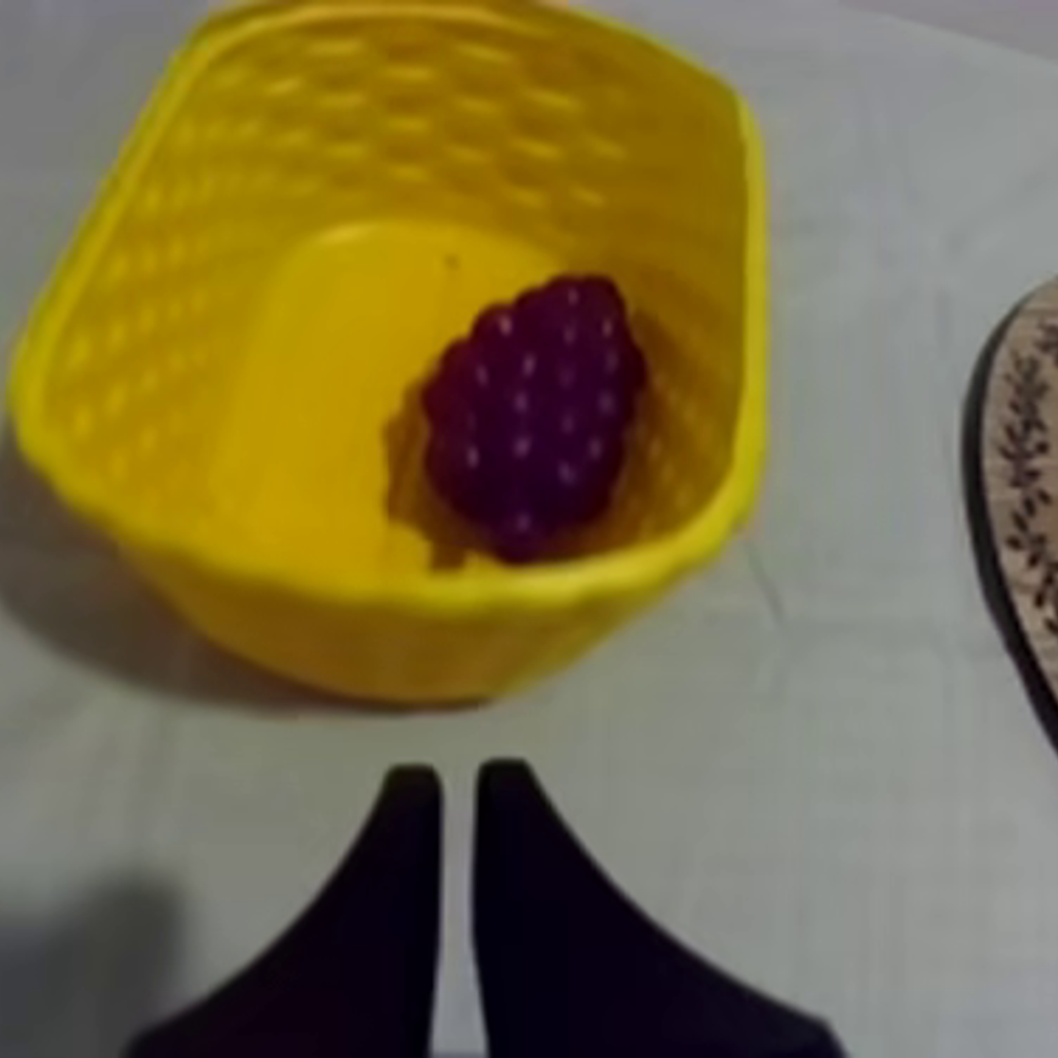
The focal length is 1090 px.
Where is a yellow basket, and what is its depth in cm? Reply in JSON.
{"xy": [333, 606], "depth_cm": 23.8}
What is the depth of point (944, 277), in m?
0.432
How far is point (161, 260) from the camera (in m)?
0.326
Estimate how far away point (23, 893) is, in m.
0.304
